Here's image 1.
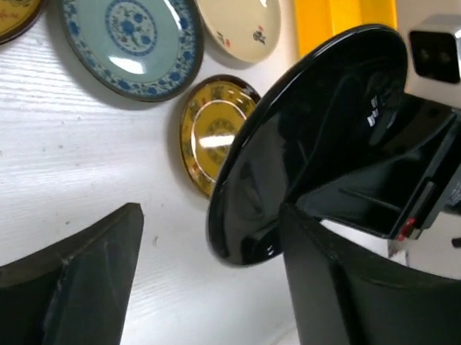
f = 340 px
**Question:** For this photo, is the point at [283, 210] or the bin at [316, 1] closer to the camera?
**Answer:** The point at [283, 210]

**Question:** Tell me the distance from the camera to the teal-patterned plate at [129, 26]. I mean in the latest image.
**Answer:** 32.2 cm

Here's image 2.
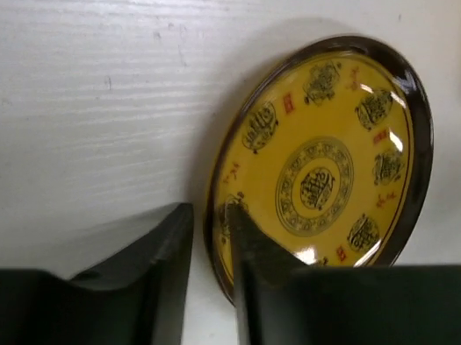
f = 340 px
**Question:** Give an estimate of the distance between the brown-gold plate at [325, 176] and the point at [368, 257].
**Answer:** 6.8 cm

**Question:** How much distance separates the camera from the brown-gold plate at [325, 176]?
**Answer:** 18.1 cm

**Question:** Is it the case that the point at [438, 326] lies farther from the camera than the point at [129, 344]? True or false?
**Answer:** False

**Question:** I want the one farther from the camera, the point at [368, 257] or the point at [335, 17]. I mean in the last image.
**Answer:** The point at [368, 257]

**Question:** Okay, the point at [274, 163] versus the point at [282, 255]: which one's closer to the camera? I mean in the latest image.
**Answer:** The point at [282, 255]

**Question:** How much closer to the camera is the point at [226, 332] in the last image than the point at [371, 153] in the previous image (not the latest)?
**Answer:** 5.5 cm

